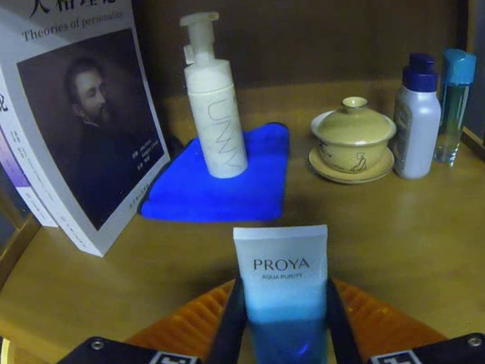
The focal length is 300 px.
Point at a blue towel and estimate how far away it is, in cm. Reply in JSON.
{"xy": [192, 197], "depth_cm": 26.4}
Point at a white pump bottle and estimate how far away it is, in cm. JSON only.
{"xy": [208, 70], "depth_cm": 24.5}
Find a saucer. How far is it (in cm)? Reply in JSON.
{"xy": [382, 167], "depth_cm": 29.0}
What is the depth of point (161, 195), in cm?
26.7
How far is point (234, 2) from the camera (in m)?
0.296
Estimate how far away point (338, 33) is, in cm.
32.4
